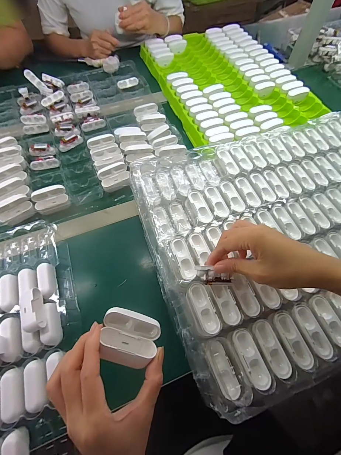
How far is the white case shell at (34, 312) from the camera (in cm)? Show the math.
Endpoints: (28, 290), (35, 331)
Actual span ≈ 6.5 cm
Apparent span = √((35 − 28)² + (331 − 290)²) = 42 px
Focal length ≈ 220 px
Distance from the camera = focal length × actual span ÷ apparent span = 220 × 6.5 ÷ 42 = 34.0 cm
